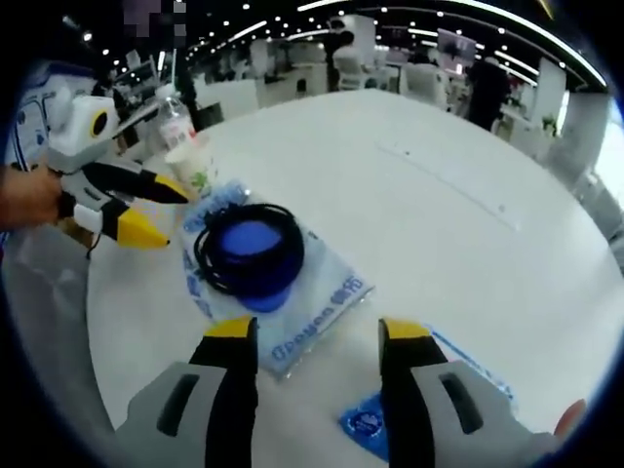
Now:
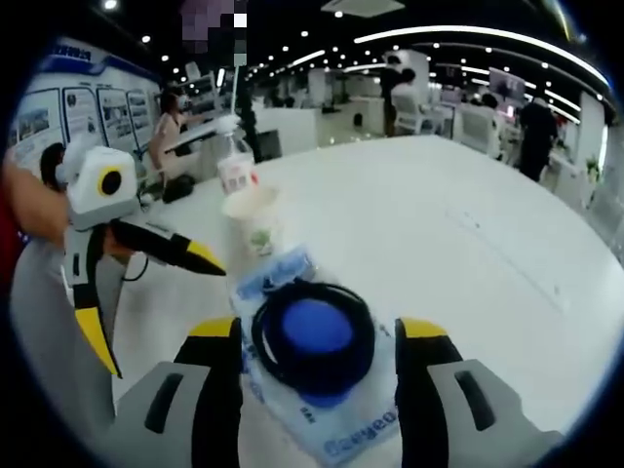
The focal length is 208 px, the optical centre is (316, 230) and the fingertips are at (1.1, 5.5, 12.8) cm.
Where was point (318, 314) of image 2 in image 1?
[252, 230]
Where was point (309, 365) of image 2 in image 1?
[246, 271]
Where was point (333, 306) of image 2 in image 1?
[266, 223]
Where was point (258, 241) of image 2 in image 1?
[197, 182]
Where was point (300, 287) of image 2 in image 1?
[235, 211]
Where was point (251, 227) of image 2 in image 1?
[189, 170]
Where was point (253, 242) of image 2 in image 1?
[193, 184]
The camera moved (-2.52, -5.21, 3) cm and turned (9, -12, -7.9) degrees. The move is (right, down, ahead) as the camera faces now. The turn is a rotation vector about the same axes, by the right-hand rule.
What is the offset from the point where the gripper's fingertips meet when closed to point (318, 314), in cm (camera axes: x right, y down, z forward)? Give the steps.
In image 1: (252, 230)
Lens distortion: too large to triangulate
Depth by eye ≈ 18.4 cm
Right of the camera ≈ 0.2 cm
Down from the camera ≈ 7.9 cm
Offset = (right, down, depth) - fingertips = (0.2, 7.9, 18.4) - (1.1, 5.5, 12.8) = (-0.9, 2.4, 5.6) cm
Between the fingers? no
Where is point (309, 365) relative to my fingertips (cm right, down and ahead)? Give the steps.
In image 1: (246, 271)
Lens distortion: too large to triangulate
Depth by eye ≈ 14.1 cm
Right of the camera ≈ -0.5 cm
Down from the camera ≈ 10.8 cm
Offset = (right, down, depth) - fingertips = (-0.5, 10.8, 14.1) - (1.1, 5.5, 12.8) = (-1.6, 5.3, 1.3) cm
Between the fingers? no
